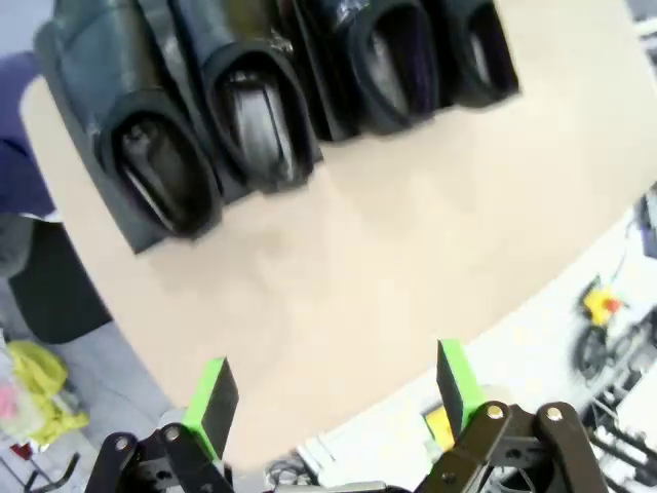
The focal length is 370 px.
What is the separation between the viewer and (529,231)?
53.7 centimetres

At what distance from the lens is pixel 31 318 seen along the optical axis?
76.6 centimetres

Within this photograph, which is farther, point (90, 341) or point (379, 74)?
point (90, 341)

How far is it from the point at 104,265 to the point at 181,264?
96 millimetres

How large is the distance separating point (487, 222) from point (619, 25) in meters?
0.65

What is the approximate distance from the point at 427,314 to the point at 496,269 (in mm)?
132

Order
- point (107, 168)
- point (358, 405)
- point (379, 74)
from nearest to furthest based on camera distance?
point (107, 168) < point (379, 74) < point (358, 405)

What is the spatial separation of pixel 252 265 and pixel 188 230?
0.532 ft

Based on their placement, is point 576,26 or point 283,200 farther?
point 576,26

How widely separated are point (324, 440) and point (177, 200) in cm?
56.8

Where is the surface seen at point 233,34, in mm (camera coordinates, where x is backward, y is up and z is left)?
(-217, 147, 68)

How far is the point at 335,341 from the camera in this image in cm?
47.3

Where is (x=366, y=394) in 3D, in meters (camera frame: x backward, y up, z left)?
(-0.500, -0.200, -0.047)

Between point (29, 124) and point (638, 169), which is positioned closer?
point (29, 124)

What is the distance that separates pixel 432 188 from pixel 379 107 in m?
0.21

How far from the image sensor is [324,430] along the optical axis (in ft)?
1.61

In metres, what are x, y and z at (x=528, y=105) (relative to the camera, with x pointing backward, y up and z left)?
(-0.502, 0.232, -0.306)

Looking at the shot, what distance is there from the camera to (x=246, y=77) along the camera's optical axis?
0.792 ft

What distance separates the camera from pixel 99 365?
1.23 metres

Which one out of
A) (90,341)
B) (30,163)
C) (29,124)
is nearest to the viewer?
(29,124)

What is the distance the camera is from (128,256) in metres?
0.39

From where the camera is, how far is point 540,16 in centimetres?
48.7

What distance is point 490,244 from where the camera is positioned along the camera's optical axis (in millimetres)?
518
